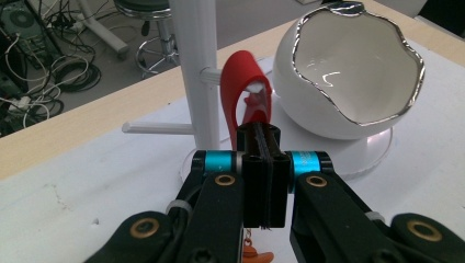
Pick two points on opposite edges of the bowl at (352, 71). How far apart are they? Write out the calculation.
Physical size ≈ 13.4 cm
Edges: (289, 114), (400, 31)
Size in pixels = √((400 − 289)² + (114 − 31)²) = 139 px
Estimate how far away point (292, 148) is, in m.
0.246
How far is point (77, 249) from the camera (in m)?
0.197
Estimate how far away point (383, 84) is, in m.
0.241
